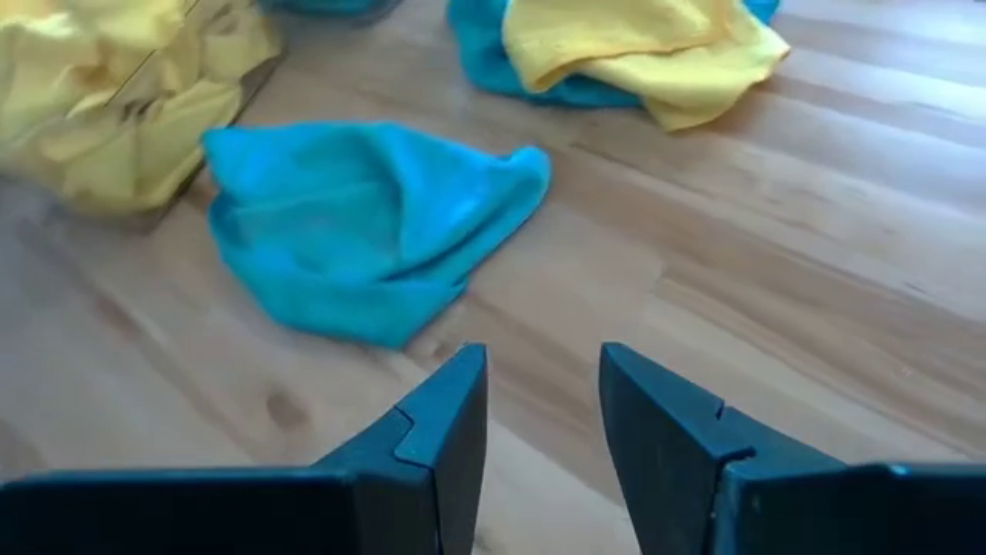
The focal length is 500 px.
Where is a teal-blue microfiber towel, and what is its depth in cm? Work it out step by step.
Location: (364, 210)
Opposite edges: (346, 338), (382, 123)
Size in pixels = sqrt((382 - 346)^2 + (338 - 123)^2) = 218 px
Physical size ≈ 14.6 cm
Distance = focal length * physical size / size in pixels = 500 * 14.6 / 218 = 33.5 cm
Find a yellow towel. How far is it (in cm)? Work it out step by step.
Location: (683, 51)
Opposite edges: (513, 65), (775, 65)
Size in pixels = 775 - 513 = 262 px
Physical size ≈ 16.3 cm
Distance = focal length * physical size / size in pixels = 500 * 16.3 / 262 = 31.1 cm
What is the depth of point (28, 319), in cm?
38.2
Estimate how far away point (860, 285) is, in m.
0.253
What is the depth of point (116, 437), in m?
0.314
